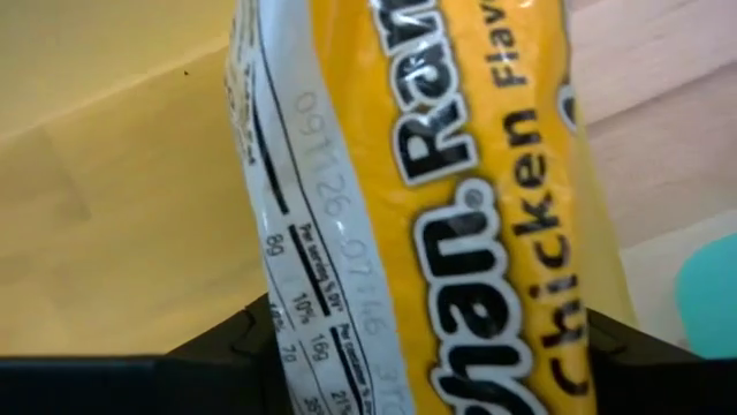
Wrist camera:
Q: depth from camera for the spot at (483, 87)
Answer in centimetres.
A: The depth is 4 centimetres.
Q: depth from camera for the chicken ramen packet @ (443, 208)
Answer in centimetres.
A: The depth is 5 centimetres.
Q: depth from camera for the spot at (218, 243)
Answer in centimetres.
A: The depth is 15 centimetres.
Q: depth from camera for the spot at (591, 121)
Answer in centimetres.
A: The depth is 13 centimetres.
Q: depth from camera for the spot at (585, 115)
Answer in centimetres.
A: The depth is 13 centimetres.
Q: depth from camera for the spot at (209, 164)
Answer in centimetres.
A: The depth is 14 centimetres.
